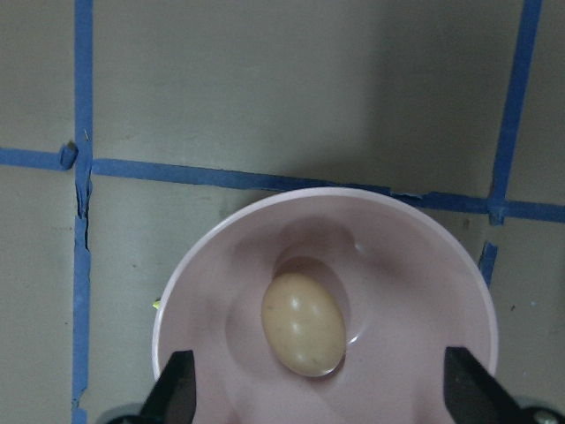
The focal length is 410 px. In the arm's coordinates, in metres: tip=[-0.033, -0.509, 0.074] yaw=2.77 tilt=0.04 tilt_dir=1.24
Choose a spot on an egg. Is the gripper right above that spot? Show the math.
Egg: pixel (301, 314)
Spot straight below the gripper: (309, 310)
Gap right in the image: about -0.004 m
Gap up in the image: about -0.003 m
Image right, in the arm's axes = (cos(yaw), sin(yaw)) = (cos(2.77), sin(2.77)) = (-0.932, 0.363)
Image up, in the arm's axes = (-sin(yaw), cos(yaw)) = (-0.363, -0.932)
Move = gap right * image right + gap up * image up = -0.004 * (-0.932, 0.363) + (-0.003) * (-0.363, -0.932) = (0.005, 0.001) m
Target = tip + move = (-0.033, -0.509) + (0.005, 0.001) = (-0.028, -0.508) m
Distance to move = sqrt(0.005^2 + 0.001^2) = 0.005 m
Lined up (within 0.02 m)? 0.005 < 0.02, so yes
